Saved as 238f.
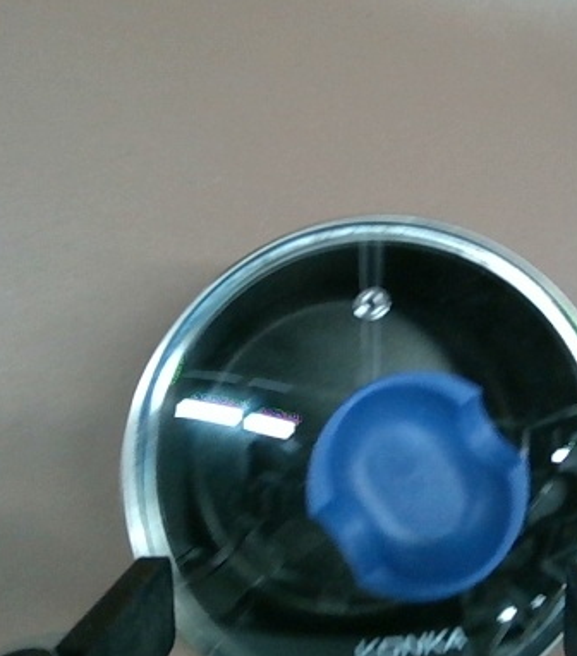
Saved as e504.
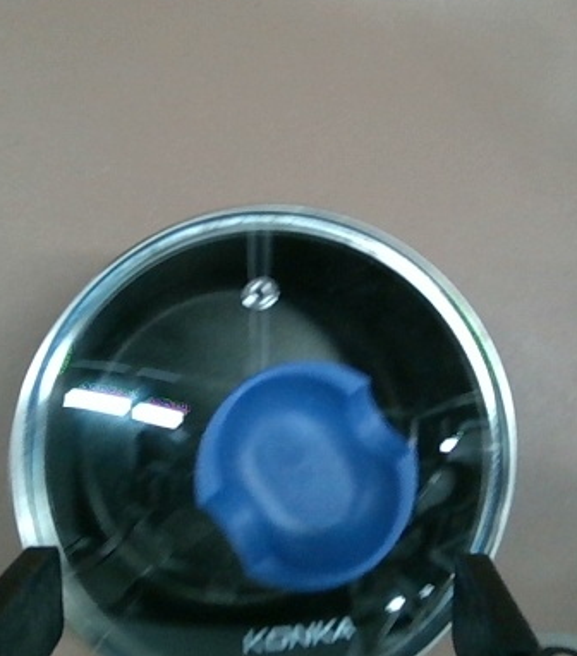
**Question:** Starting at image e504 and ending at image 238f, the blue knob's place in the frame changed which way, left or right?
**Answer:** right

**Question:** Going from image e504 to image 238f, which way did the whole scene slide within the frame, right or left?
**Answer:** right

